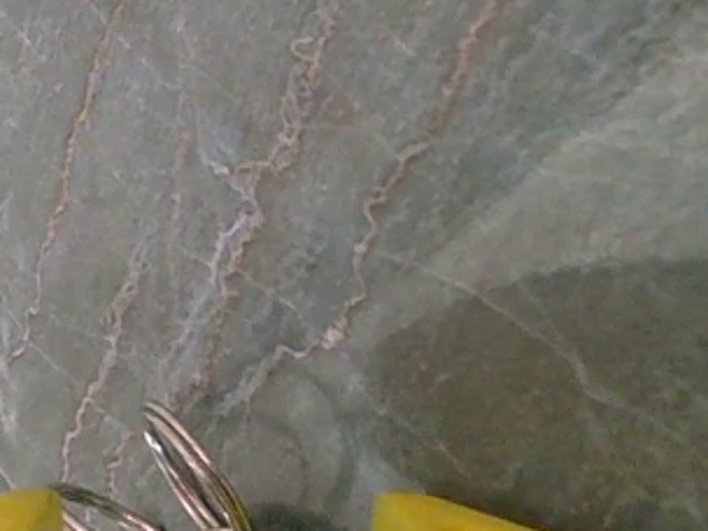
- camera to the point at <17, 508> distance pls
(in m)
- around 0.083 m
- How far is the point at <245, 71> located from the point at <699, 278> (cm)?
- around 5.2 cm
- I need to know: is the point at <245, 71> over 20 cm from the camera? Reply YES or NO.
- NO
